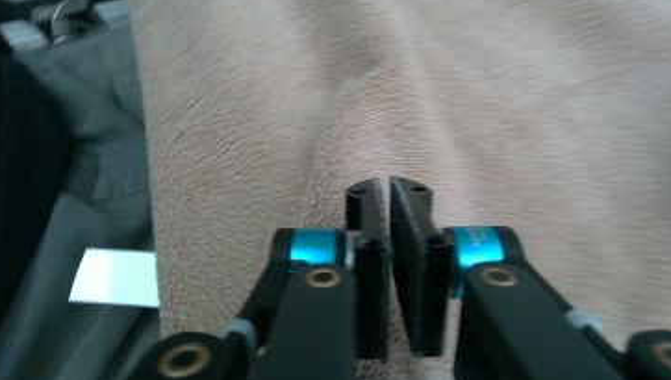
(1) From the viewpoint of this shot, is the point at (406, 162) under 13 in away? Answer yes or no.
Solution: Yes.
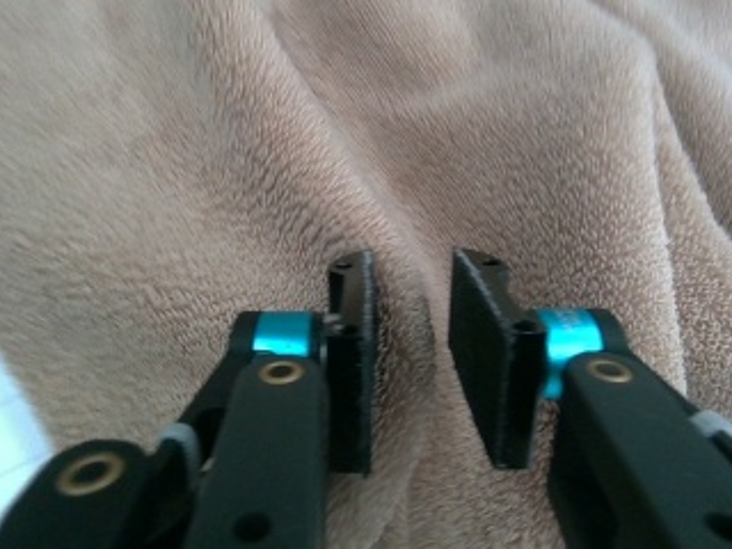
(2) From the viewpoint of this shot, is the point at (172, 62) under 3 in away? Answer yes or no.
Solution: No.
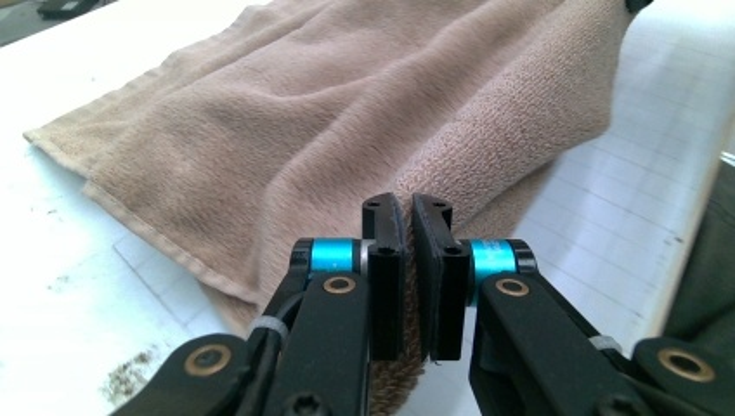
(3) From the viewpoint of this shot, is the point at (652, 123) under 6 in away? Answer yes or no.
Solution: No.
